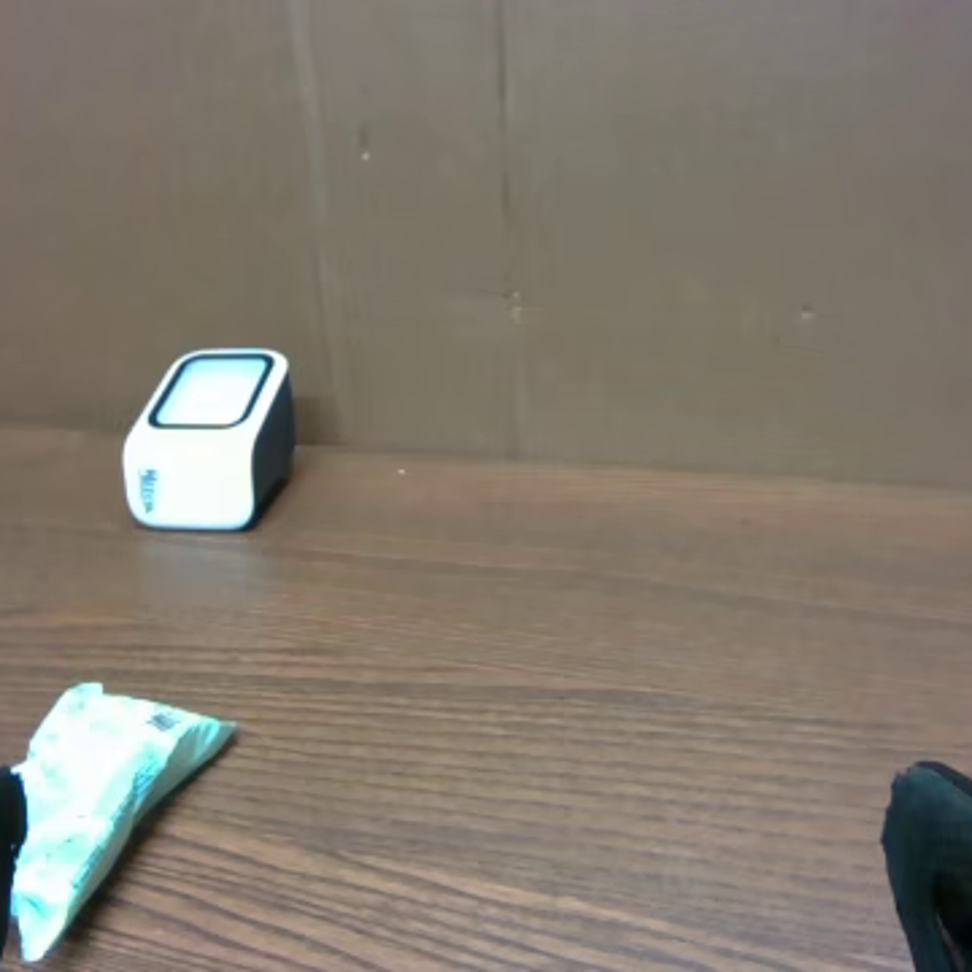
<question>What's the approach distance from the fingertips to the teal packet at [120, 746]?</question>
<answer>approx. 19.9 cm</answer>
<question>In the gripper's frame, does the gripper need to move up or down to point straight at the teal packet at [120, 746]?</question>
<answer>down</answer>
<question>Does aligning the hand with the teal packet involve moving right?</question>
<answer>no</answer>
